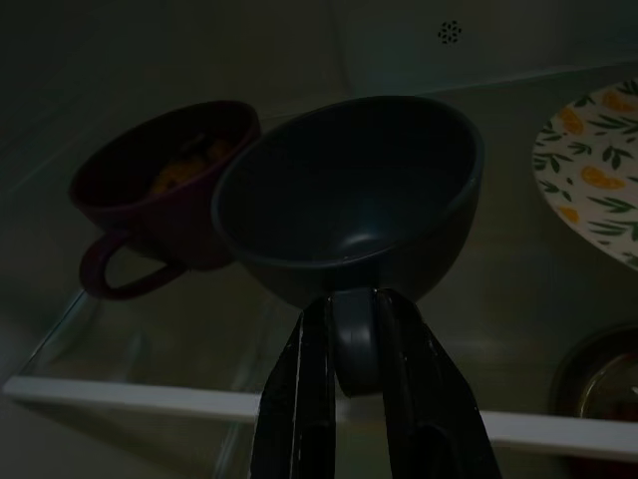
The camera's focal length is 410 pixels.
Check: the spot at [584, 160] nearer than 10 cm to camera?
No.
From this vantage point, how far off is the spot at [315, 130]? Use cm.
18.1 cm.
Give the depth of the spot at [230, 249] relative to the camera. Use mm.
125 mm or so.
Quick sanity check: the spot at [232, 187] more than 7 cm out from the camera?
Yes.
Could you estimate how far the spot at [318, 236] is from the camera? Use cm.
18.8 cm, roughly.
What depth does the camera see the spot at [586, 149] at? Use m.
Its depth is about 0.220 m.
